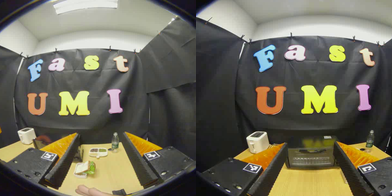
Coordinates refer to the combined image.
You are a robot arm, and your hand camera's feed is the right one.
Query: Which is nearest the camera out of the white toaster at pixel <257, 141> and the spot at pixel <236, 86>?
A) the spot at pixel <236, 86>
B) the white toaster at pixel <257, 141>
Result: B
Query: please estimate depth for the electric oven at pixel <311, 154>
A) 47.7 centimetres
B) 31.9 centimetres
Result: A
Query: Does the spot at pixel <255, 103> appear closer to the camera than the spot at pixel <300, 153> in this picture?
A) No
B) Yes
Result: A
Query: Please give distance of the spot at pixel <344, 27> from the electric oven at pixel <311, 154>.
A) 99.7 centimetres
B) 334.8 centimetres
C) 54.4 centimetres
D) 182.7 centimetres
Result: D
Query: Say whether the spot at pixel <370, 41> sits closer to the lens than the spot at pixel <344, 27> does.
A) No
B) Yes
Result: B
Query: Please estimate how far the spot at pixel <370, 41> lies from the white toaster at pixel <257, 141>.
A) 295.8 centimetres
B) 66.1 centimetres
C) 108.9 centimetres
D) 179.5 centimetres
Result: D
Query: I want to know how far the spot at pixel <300, 153> is from the spot at pixel <255, 103>.
A) 37.3 centimetres
B) 73.1 centimetres
Result: B
Query: Distance from the spot at pixel <281, 39> to the spot at pixel <236, 86>?
A) 120.9 centimetres
B) 81.4 centimetres
Result: B
